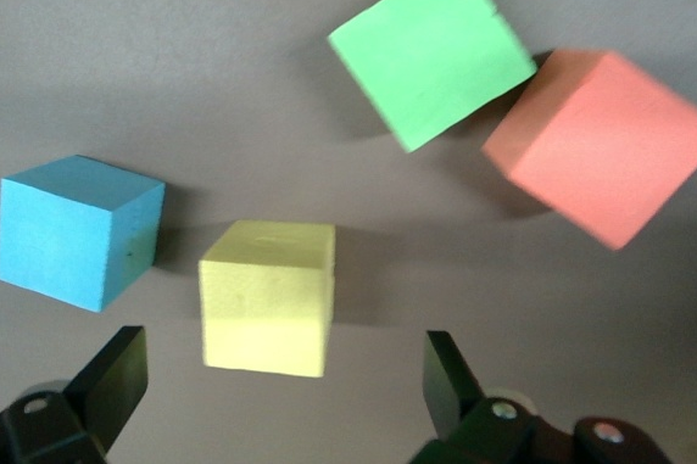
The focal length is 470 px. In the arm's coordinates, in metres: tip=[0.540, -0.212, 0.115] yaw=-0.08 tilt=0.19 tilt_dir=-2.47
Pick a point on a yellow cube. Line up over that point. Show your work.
Yellow cube: pixel (267, 274)
Going straight down, the gripper lands at: (310, 284)
Error right in the image: about -0.020 m
Error up in the image: about 0.004 m
Image right, in the arm's axes = (cos(yaw), sin(yaw)) = (cos(-0.08), sin(-0.08)) = (0.997, -0.080)
Image up, in the arm's axes = (-sin(yaw), cos(yaw)) = (0.080, 0.997)
Move = error right * image right + error up * image up = -0.020 * (0.997, -0.080) + 0.004 * (0.080, 0.997) = (-0.020, 0.006) m
Goal = tip + move = (0.540, -0.212) + (-0.020, 0.006) = (0.520, -0.206) m
Length of the move = sqrt((-0.020)^2 + 0.006^2) = 0.021 m
Already lined up (within 0.02 m)? 0.021 >= 0.02, so no
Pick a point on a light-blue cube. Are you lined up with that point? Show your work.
Light-blue cube: pixel (81, 217)
Going straight down, the gripper lands at: (310, 284)
Error right in the image: about -0.115 m
Error up in the image: about 0.030 m
Image right, in the arm's axes = (cos(yaw), sin(yaw)) = (cos(-0.08), sin(-0.08)) = (0.997, -0.080)
Image up, in the arm's axes = (-sin(yaw), cos(yaw)) = (0.080, 0.997)
Move = error right * image right + error up * image up = -0.115 * (0.997, -0.080) + 0.030 * (0.080, 0.997) = (-0.112, 0.039) m
Goal = tip + move = (0.540, -0.212) + (-0.112, 0.039) = (0.428, -0.173) m
Length of the move = sqrt((-0.112)^2 + 0.039^2) = 0.119 m
Lined up (within 0.02 m)? 0.119 >= 0.02, so no
